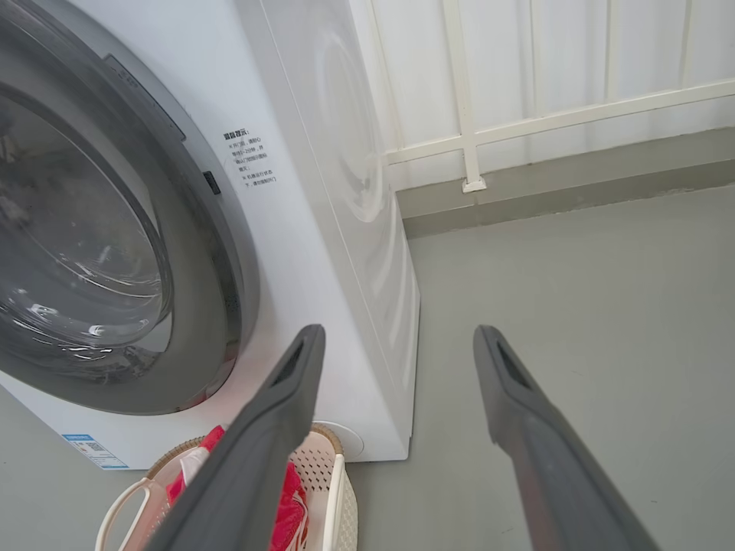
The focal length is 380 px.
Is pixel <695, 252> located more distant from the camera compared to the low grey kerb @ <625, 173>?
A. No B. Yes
A
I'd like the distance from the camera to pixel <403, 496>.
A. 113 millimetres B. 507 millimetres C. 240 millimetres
B
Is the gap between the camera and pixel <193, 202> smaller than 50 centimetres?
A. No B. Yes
B
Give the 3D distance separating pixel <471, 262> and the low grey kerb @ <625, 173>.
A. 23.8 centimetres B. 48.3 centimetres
B
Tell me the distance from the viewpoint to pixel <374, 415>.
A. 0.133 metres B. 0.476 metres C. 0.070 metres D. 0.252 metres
B
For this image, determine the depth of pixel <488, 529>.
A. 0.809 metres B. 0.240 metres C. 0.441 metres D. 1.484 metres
C
